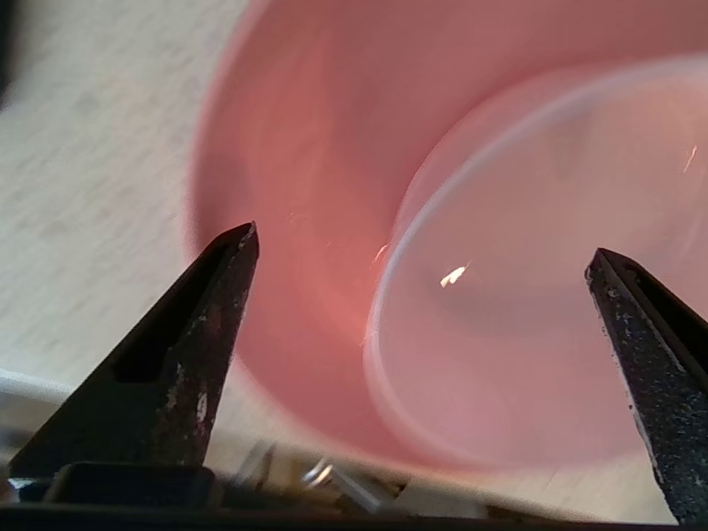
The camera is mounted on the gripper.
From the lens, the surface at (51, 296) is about 17 cm away.
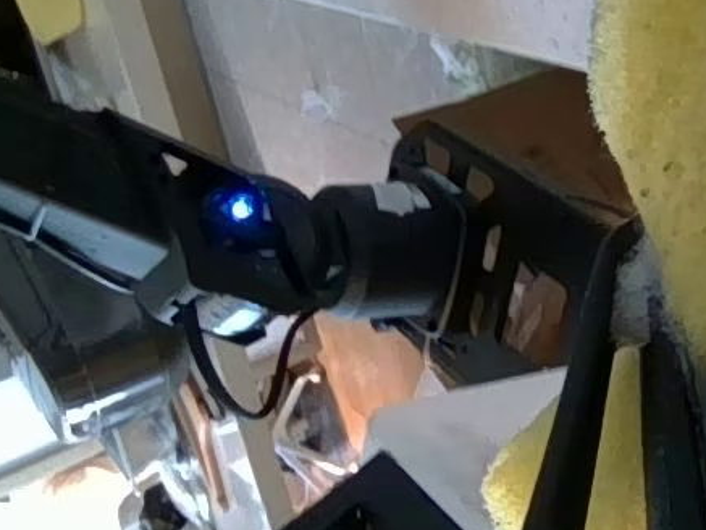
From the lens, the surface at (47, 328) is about 137 cm away.
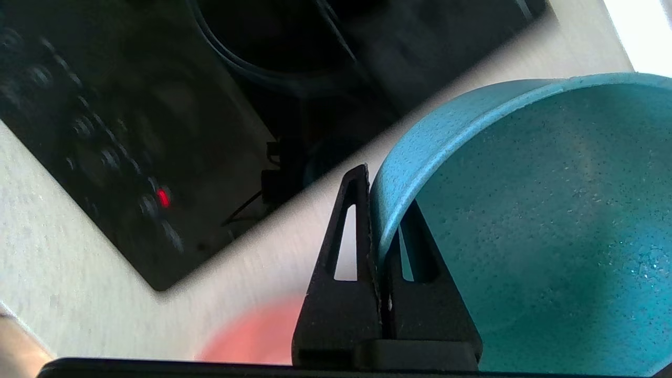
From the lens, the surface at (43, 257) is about 28 cm away.
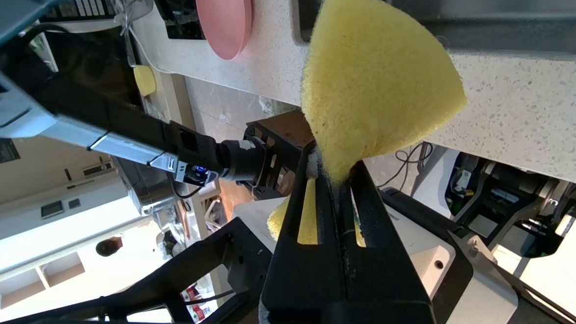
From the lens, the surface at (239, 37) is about 59 cm away.
